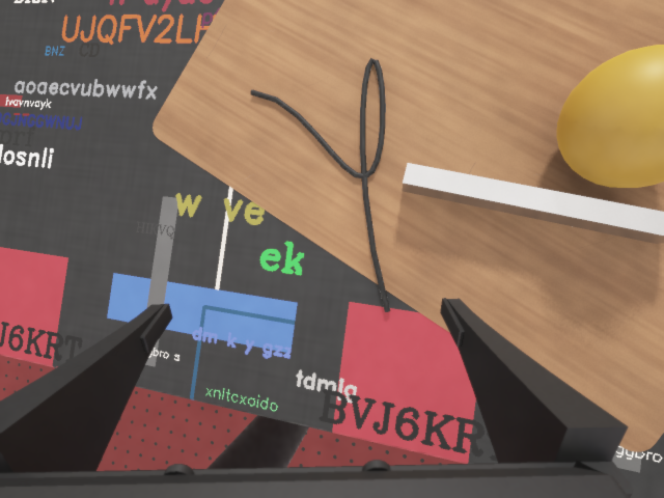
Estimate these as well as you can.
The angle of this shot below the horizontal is 79°.
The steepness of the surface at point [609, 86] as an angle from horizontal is 50°.
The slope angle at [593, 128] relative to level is 62°.
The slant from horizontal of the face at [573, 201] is 0°.
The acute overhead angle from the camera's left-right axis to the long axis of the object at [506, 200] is 14°.
